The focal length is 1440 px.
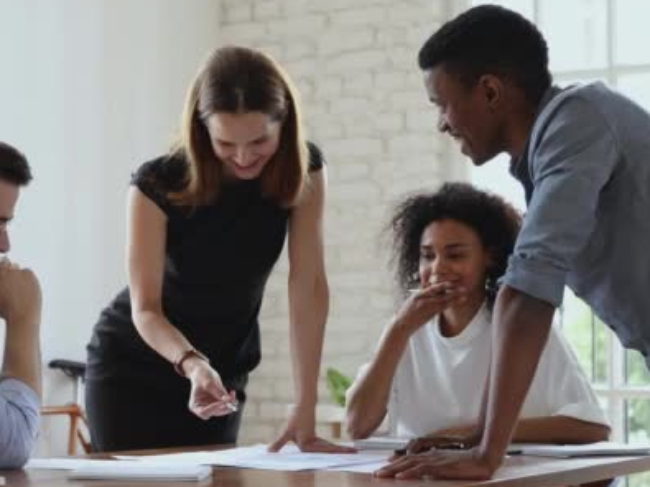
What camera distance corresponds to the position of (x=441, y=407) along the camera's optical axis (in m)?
2.91

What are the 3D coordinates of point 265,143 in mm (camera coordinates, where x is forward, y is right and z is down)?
(2617, -108, -181)

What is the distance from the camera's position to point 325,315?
282 centimetres

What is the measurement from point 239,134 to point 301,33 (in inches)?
115

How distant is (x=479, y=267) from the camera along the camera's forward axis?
10.0 feet

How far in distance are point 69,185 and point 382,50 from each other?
1230 mm

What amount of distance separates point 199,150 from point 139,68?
2.74 metres

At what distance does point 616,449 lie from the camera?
8.51 feet

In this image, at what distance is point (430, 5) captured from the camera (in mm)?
5175

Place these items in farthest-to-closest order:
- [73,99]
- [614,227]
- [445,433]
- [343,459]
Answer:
1. [73,99]
2. [445,433]
3. [343,459]
4. [614,227]

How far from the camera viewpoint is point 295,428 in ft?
8.37

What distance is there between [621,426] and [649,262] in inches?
128

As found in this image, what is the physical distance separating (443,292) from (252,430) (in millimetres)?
2606

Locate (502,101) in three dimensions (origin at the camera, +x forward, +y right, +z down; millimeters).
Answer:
(1952, 239, -192)

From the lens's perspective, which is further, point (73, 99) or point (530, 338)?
point (73, 99)

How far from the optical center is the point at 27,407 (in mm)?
2160

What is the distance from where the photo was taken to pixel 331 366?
5.26 m

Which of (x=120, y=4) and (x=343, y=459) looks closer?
(x=343, y=459)

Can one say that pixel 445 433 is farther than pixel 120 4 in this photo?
No

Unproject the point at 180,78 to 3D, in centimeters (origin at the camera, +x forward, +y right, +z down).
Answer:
(555, -56, -64)

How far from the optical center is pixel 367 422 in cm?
305

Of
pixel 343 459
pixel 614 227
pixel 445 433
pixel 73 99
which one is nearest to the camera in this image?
pixel 614 227

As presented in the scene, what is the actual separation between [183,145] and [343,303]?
8.39ft
